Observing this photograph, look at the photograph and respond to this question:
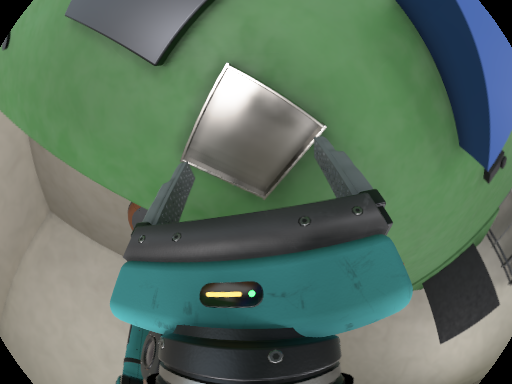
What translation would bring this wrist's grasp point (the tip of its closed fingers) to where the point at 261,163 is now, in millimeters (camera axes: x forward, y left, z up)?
(42, -11, 2)

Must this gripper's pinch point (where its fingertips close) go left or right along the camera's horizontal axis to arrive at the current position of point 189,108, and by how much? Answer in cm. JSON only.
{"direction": "left", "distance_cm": 6.1}

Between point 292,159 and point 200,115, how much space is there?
0.104 meters

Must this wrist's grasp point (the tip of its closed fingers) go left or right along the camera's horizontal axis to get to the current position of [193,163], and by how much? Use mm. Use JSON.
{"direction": "left", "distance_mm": 62}

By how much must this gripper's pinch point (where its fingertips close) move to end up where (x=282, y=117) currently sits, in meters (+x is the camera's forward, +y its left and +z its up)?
(0.008, -0.030, 0.042)

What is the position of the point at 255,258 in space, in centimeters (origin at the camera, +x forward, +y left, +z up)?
(5.5, 0.0, -2.1)

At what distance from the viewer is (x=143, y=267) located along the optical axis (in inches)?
2.18

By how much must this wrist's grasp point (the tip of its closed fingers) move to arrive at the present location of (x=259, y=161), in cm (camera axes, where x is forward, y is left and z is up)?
(4.1, -0.9, 0.4)

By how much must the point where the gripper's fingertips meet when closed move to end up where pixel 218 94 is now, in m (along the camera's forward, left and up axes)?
(-0.007, 0.029, 0.059)

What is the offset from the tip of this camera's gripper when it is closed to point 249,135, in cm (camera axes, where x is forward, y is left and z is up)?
(2.1, 0.2, 2.7)

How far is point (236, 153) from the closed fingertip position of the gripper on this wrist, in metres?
0.039

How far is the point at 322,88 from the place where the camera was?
142mm

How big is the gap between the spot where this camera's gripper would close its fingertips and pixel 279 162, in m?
0.052

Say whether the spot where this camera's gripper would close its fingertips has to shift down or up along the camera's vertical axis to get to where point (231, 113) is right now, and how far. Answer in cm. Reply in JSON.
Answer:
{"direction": "up", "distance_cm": 4.5}

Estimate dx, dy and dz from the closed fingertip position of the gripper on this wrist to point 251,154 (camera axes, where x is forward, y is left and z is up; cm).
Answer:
(3.5, 0.0, 1.0)

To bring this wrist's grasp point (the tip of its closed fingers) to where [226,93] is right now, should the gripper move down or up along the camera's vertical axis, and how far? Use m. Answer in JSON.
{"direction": "up", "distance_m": 0.060}

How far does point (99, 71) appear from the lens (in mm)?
108

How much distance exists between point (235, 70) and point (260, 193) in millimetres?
138

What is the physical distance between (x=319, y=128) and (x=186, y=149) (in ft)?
0.444

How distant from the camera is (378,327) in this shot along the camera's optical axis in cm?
234.6
